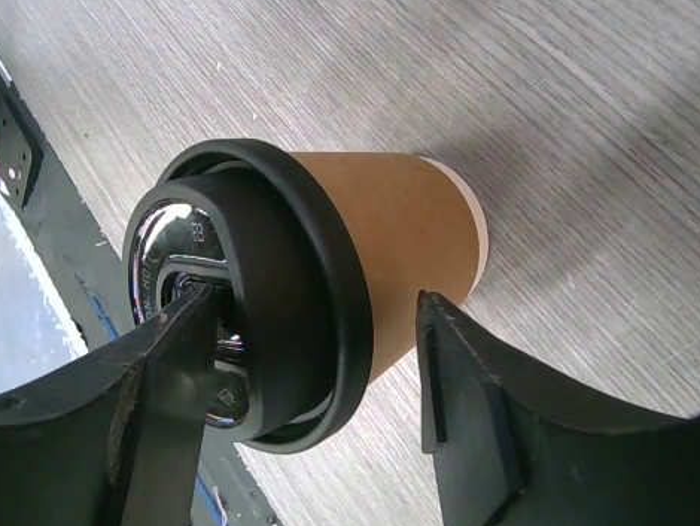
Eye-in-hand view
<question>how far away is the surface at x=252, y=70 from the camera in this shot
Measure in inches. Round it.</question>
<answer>approx. 10 in</answer>
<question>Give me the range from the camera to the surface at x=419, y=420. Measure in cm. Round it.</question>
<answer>approx. 25 cm</answer>
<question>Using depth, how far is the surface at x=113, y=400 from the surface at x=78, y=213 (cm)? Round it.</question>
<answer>approx. 38 cm</answer>
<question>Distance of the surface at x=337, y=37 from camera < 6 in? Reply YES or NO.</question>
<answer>NO</answer>
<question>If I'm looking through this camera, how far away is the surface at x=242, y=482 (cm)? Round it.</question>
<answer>approx. 36 cm</answer>
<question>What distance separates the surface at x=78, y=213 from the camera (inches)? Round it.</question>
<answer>approx. 16 in</answer>
